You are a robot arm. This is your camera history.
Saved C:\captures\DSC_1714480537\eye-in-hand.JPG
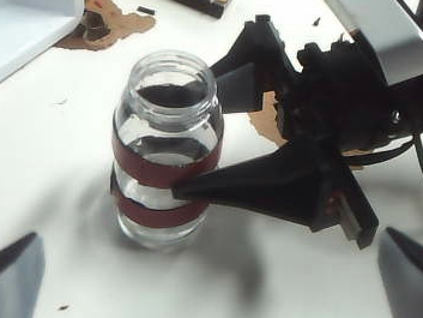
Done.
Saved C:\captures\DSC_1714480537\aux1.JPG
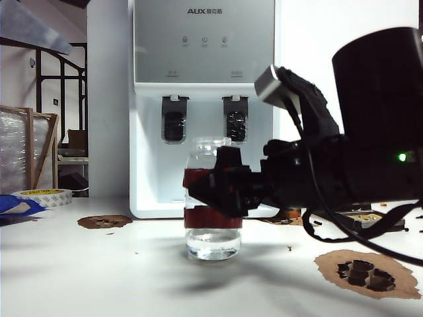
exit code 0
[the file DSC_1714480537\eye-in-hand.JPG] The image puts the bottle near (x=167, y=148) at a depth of 275 mm.
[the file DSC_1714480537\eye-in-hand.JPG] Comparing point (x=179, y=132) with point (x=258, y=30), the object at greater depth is point (x=258, y=30).
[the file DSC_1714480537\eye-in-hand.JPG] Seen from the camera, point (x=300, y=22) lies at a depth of 539 mm.
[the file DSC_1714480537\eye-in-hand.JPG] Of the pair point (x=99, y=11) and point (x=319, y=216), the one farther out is point (x=99, y=11).
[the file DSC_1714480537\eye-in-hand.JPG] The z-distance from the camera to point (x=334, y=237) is 395 mm.
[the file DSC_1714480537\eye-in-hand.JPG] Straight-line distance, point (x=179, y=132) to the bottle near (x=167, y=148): 11 mm.
